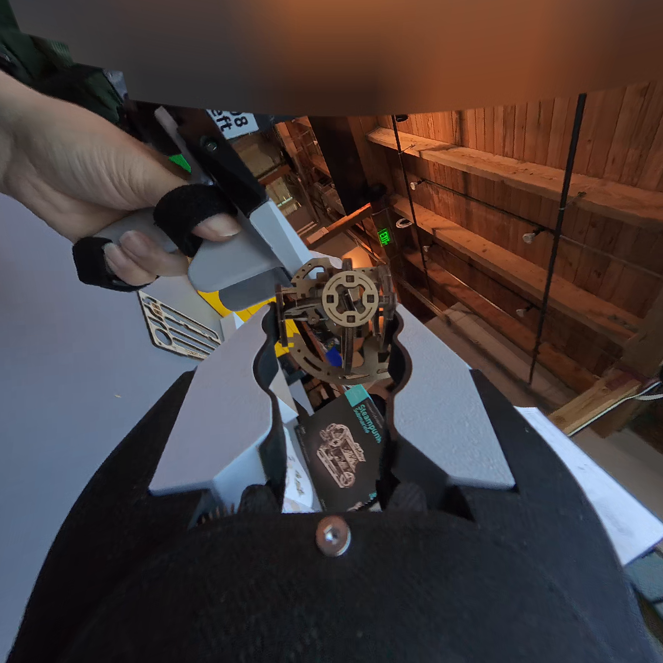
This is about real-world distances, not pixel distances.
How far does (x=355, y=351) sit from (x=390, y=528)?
0.087 metres

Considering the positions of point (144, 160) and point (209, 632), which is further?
point (144, 160)

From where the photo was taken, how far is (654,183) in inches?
82.06

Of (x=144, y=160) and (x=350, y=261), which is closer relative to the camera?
(x=350, y=261)

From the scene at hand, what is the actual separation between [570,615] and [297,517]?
4.2cm

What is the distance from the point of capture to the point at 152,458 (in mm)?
68

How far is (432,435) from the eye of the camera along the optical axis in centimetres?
7.1

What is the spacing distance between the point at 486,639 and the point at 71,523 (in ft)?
0.234

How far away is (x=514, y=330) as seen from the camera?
4.531 metres

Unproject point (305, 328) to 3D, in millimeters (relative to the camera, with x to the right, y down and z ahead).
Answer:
(-260, -38, 3008)

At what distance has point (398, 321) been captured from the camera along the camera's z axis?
0.383 feet

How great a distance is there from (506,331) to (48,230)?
17.197 feet

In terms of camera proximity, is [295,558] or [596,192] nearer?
[295,558]

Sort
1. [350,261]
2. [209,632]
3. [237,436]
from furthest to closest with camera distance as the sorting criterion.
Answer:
[350,261], [237,436], [209,632]

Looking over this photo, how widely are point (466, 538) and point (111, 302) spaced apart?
38.3 cm

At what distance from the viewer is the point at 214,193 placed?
0.152 metres

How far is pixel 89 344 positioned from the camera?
26.3 cm

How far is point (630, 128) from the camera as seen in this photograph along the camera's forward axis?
203.3 centimetres

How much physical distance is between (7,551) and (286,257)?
0.625 ft

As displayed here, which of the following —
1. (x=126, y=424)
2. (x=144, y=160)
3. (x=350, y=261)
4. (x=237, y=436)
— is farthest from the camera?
(x=126, y=424)

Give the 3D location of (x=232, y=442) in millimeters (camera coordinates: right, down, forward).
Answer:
(-23, 26, 71)

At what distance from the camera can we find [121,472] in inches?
2.57

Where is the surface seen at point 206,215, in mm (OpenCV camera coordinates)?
(-61, -57, 147)
